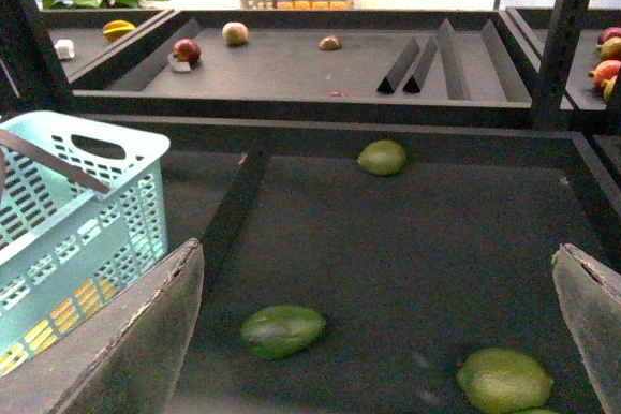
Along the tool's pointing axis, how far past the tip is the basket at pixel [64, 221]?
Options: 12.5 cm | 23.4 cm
23.4 cm
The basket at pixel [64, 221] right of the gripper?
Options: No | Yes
No
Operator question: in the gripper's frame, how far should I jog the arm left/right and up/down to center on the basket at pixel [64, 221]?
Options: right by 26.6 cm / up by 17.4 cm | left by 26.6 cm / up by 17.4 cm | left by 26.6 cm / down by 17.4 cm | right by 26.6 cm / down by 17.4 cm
left by 26.6 cm / down by 17.4 cm
